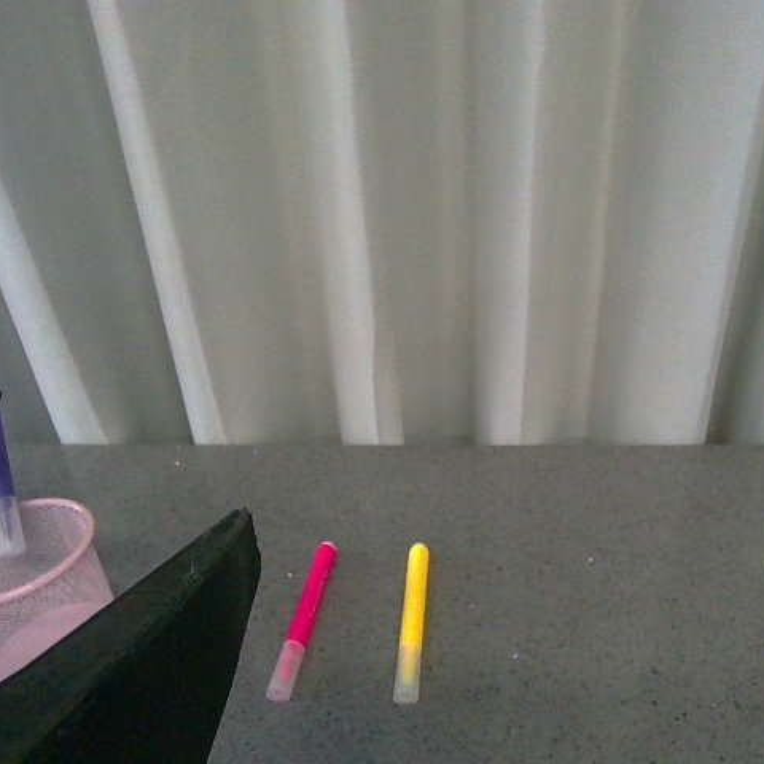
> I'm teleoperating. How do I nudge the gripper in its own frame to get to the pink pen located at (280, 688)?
To bring the fingertips to the pink pen located at (280, 688), the gripper must move 11.9 cm to the left, 29.3 cm down and 17.4 cm forward.
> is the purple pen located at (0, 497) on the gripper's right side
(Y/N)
N
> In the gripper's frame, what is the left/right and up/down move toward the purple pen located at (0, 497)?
The sideways and vertical offset from the gripper's axis to the purple pen located at (0, 497) is 29.3 cm to the left and 18.4 cm down.
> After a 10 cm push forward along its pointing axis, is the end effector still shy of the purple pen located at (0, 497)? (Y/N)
Y
